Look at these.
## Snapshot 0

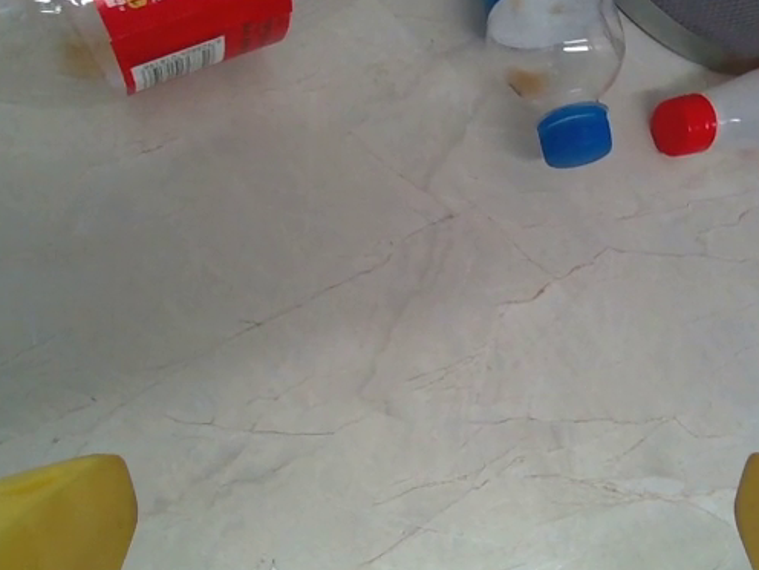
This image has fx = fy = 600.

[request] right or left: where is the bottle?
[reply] Right
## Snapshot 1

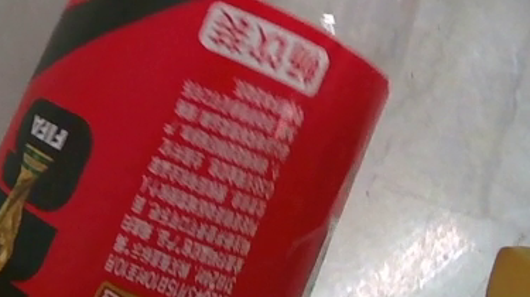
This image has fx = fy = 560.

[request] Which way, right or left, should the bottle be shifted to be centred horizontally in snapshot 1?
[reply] Right
